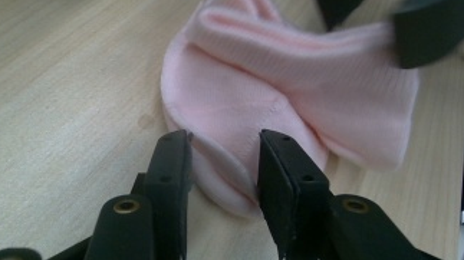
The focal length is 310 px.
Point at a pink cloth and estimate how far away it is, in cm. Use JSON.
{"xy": [257, 75], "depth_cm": 11.3}
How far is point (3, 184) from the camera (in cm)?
9.1
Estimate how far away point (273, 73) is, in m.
0.11
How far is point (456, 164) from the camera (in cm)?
17.4
